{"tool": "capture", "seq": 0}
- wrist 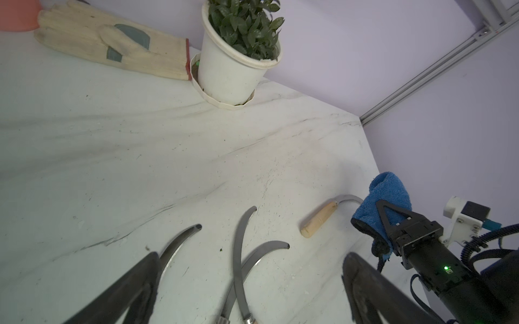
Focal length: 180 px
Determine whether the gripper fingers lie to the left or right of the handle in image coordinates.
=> Left
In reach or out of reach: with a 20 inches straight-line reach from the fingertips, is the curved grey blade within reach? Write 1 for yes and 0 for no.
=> 1
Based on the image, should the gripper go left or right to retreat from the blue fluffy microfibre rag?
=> Left
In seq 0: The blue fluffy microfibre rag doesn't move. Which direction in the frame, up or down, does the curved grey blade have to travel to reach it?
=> Up
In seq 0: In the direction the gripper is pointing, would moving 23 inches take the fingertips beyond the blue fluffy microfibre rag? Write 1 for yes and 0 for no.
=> 1
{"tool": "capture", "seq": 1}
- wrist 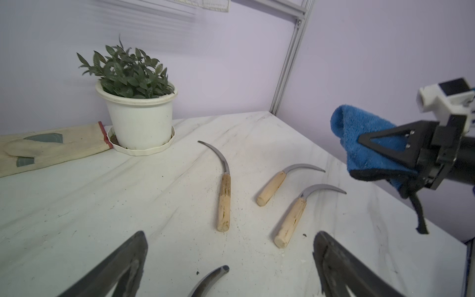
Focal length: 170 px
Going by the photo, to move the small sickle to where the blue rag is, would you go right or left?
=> Right
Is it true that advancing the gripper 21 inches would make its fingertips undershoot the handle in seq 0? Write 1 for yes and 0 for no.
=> 0
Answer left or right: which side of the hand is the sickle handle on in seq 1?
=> Right
